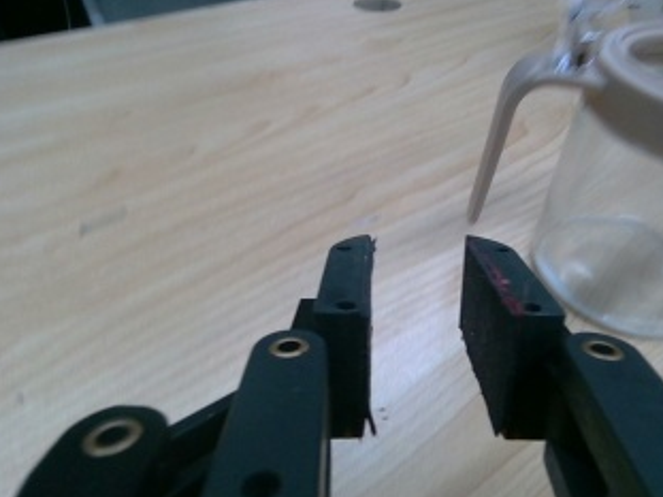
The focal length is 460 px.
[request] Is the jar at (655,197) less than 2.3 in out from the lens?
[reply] no
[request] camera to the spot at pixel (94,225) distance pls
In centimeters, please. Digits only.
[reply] 23.2
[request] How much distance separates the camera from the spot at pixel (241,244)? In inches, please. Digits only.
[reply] 8.6
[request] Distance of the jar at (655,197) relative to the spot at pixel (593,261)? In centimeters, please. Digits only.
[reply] 3.4
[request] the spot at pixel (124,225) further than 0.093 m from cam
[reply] yes
